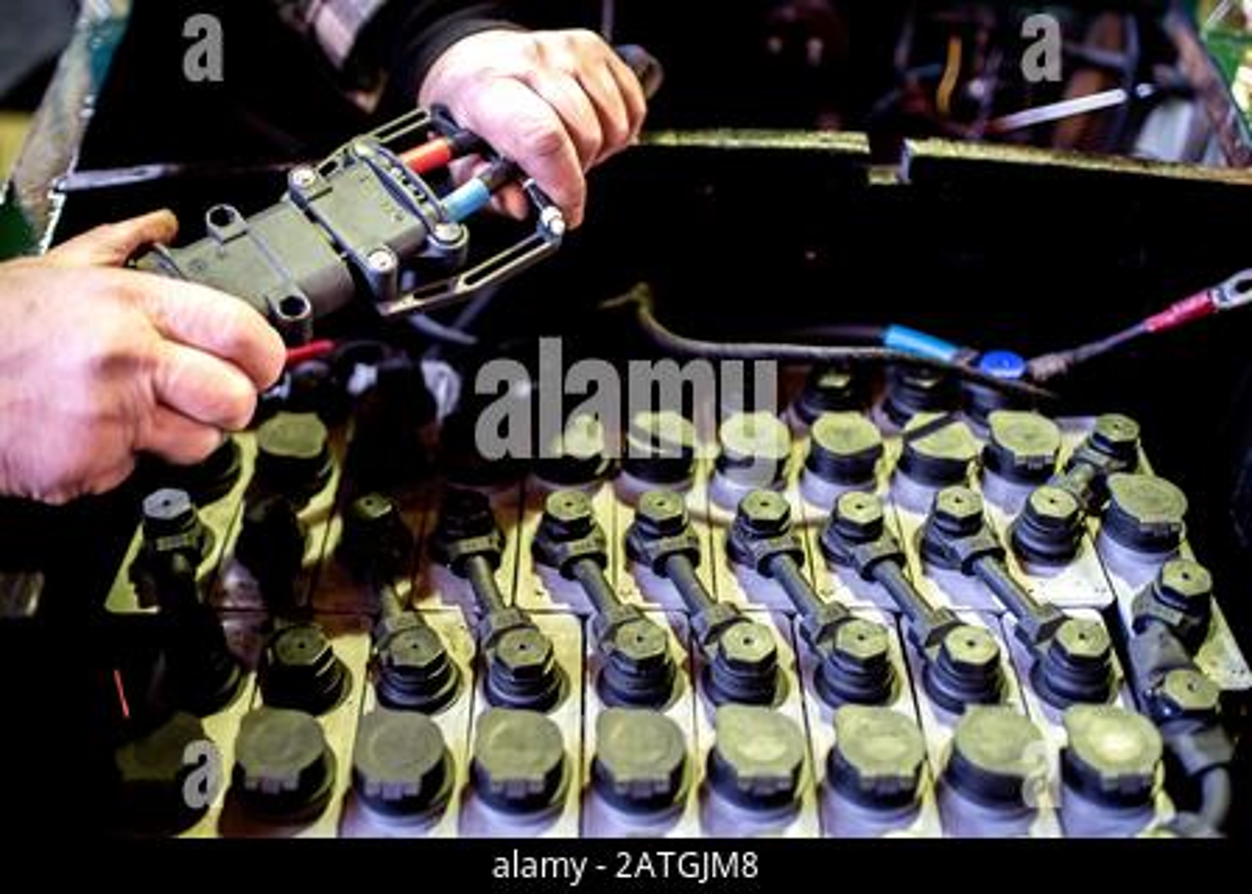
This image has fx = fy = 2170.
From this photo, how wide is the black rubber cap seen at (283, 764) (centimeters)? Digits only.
5.0
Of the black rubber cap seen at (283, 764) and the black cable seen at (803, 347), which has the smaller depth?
black rubber cap
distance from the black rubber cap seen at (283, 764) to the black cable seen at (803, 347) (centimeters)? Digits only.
34.1
